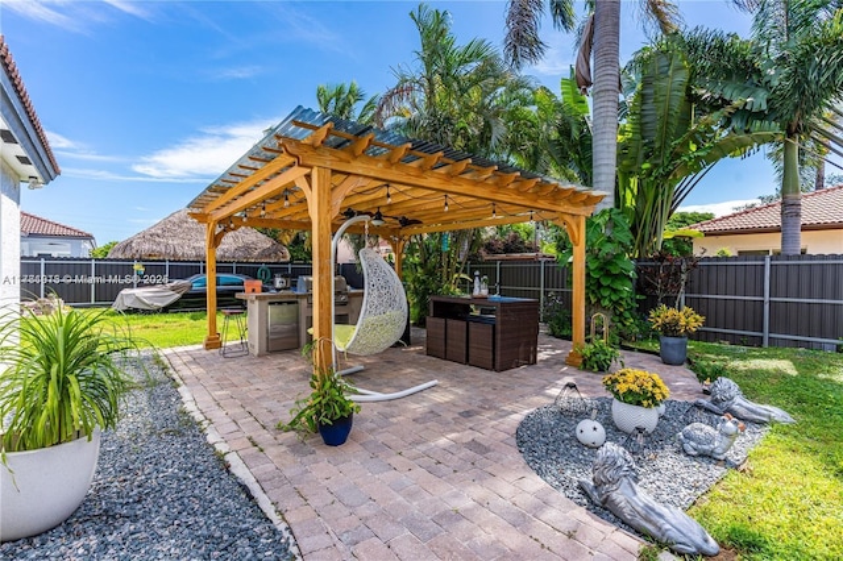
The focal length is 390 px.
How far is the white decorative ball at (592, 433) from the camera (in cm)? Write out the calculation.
Edges: (575, 433), (606, 433)
Real span ≈ 25.2 cm
Span in the image = 606 - 575 = 31 px
Depth = focal length * real span / span in the image = 390 * 25.2 / 31 = 317.0 cm
